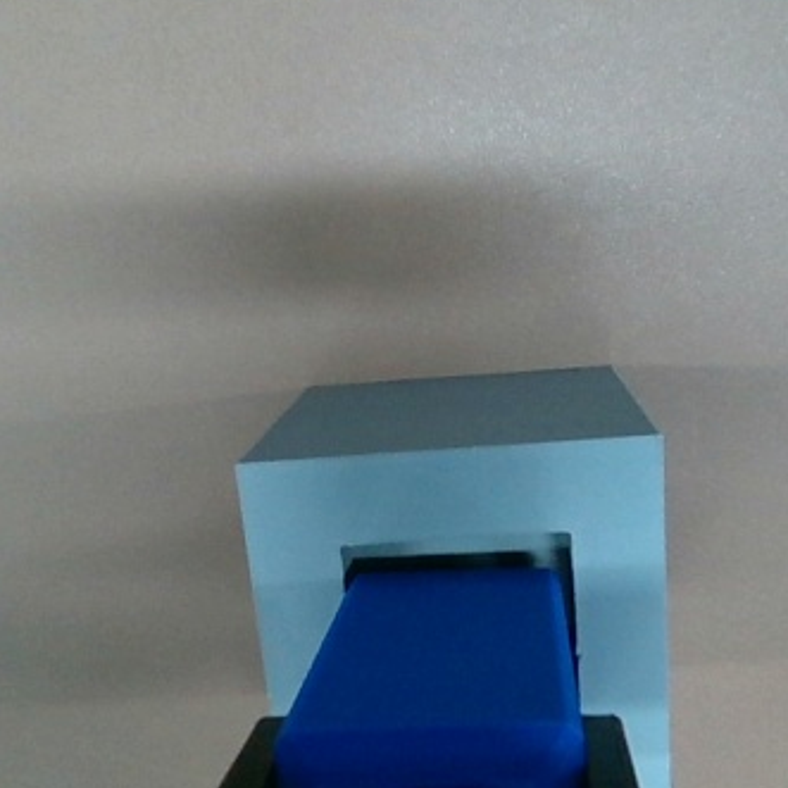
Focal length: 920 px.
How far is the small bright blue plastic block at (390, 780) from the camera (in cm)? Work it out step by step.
Real span ≈ 4.2 cm
Opposite edges: (282, 780), (579, 780)
Span in the image = 579 - 282 = 297 px
Distance from the camera = focal length · real span / span in the image = 920 · 4.2 / 297 = 13.0 cm
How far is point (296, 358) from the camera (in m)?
0.269
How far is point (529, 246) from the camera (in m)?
0.263
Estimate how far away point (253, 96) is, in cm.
25.3
